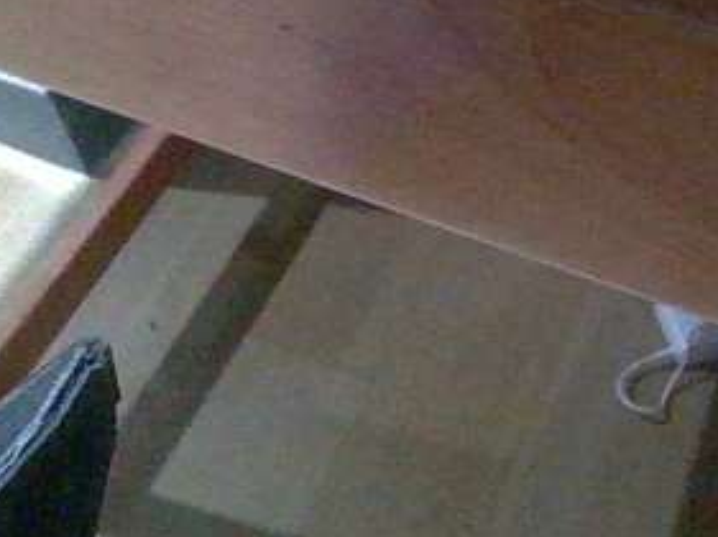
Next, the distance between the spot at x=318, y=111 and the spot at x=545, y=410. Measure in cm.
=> 70.4 centimeters
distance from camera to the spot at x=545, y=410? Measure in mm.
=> 790 millimeters
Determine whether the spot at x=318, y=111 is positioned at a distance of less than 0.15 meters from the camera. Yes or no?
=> yes
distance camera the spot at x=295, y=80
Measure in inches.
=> 4.3 inches
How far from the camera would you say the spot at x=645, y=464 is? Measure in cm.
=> 76.3 centimeters
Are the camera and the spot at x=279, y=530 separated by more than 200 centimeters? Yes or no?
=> no
